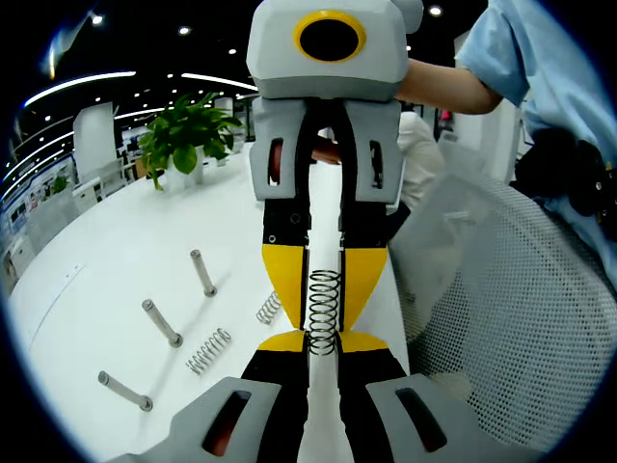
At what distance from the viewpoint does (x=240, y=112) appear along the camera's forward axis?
4849 millimetres

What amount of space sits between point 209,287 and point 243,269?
5.6 cm

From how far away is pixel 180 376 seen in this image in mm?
119

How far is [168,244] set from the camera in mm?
293

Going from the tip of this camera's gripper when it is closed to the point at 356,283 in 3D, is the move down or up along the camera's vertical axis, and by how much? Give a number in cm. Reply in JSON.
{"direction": "up", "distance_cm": 3.5}

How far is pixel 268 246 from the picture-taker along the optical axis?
9.9 cm

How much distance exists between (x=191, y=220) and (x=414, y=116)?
949 mm

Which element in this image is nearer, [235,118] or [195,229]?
[195,229]

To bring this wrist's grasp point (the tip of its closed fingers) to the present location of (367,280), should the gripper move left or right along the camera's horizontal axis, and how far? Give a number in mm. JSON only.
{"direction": "right", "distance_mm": 21}

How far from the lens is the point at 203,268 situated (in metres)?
0.194

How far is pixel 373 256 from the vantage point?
0.318ft

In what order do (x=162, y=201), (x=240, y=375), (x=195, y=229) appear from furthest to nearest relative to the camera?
(x=162, y=201)
(x=195, y=229)
(x=240, y=375)

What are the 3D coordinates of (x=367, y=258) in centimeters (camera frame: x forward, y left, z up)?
(9.7, -2.4, -1.1)

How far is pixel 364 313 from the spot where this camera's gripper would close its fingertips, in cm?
9.8

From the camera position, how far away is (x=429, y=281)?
0.704 feet

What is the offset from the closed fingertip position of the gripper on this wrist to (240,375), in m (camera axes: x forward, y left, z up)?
(0.019, 0.068, -0.060)

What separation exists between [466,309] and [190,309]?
29.7 centimetres

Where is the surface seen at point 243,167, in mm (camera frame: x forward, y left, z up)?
(767, 300, 275)

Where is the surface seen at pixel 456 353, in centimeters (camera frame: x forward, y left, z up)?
(14.2, -13.8, -11.7)

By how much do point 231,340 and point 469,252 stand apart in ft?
0.856

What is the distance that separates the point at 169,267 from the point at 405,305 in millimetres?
331

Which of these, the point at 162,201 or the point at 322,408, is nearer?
the point at 322,408

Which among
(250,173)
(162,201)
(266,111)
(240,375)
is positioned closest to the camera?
(266,111)

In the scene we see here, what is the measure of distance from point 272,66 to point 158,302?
26.6cm

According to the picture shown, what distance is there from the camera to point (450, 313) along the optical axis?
0.569 feet

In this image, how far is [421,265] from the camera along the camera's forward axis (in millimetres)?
234

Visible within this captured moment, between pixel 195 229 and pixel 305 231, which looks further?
pixel 195 229
